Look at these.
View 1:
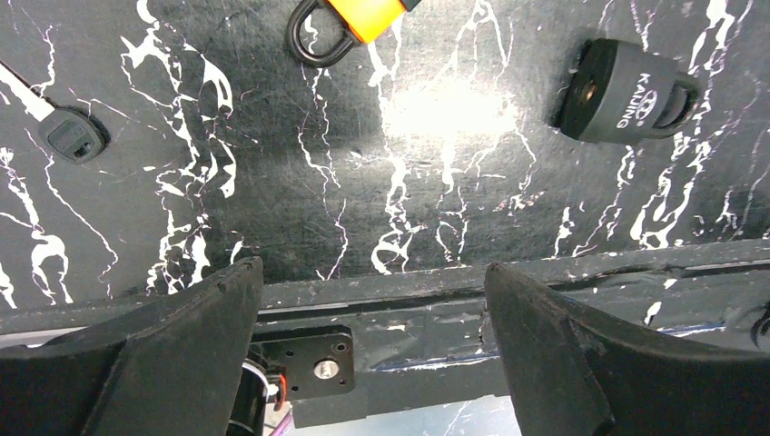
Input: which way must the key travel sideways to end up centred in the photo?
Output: right
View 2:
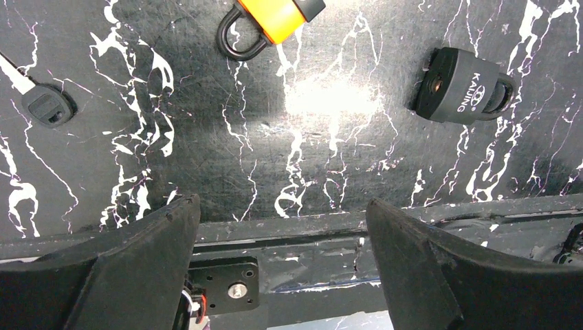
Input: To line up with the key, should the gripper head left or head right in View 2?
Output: left
